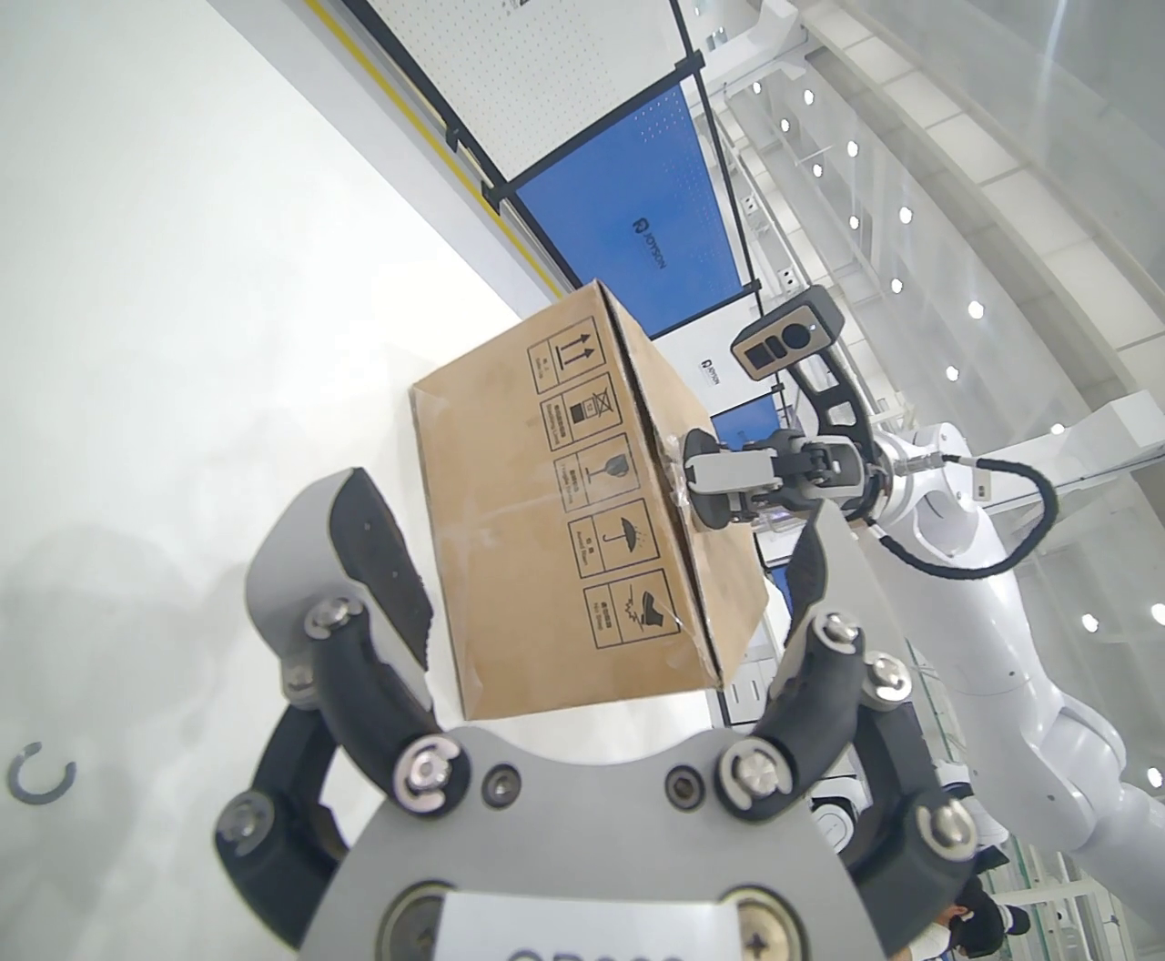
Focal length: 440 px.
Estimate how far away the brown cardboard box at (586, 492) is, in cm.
26.6
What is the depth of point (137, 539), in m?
0.159
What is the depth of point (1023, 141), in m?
3.503
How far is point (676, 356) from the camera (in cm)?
348.9
